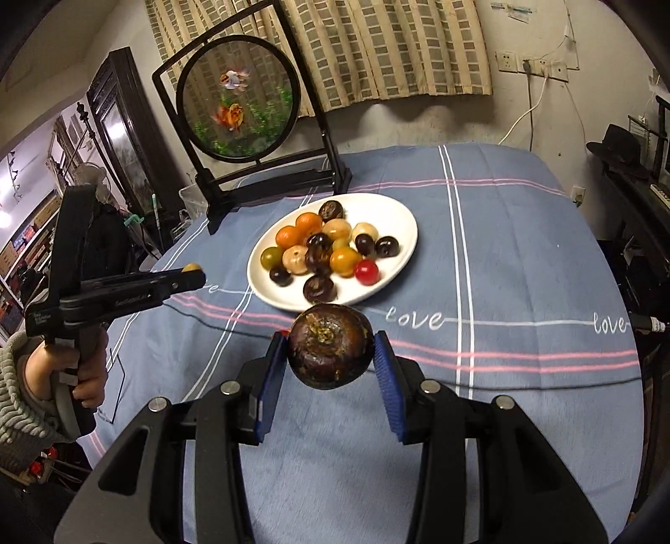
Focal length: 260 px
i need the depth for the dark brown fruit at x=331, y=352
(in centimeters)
10.9 centimeters

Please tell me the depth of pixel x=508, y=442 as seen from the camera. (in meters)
0.045 meters

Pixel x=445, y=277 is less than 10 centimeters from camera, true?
Nope

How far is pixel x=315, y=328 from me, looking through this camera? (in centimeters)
11.6 centimeters

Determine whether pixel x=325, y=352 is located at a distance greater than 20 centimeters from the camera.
Nope

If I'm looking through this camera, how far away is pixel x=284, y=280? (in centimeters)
35.7 centimeters

